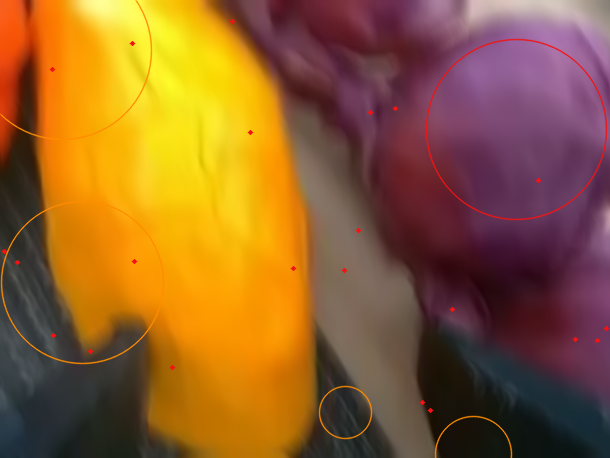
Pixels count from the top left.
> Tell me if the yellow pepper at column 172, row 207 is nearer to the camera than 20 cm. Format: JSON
{"result": true}
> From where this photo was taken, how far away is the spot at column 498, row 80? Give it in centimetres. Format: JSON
{"result_cm": 12.5}
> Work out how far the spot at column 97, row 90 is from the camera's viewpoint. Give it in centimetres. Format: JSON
{"result_cm": 11.4}
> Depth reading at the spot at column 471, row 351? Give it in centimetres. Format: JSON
{"result_cm": 9.5}
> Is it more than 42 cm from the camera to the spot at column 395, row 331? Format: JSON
{"result": false}
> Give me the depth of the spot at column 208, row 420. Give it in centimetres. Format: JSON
{"result_cm": 11.5}
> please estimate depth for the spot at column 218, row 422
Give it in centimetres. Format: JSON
{"result_cm": 11.6}
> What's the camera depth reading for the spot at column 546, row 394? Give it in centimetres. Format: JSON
{"result_cm": 8.0}
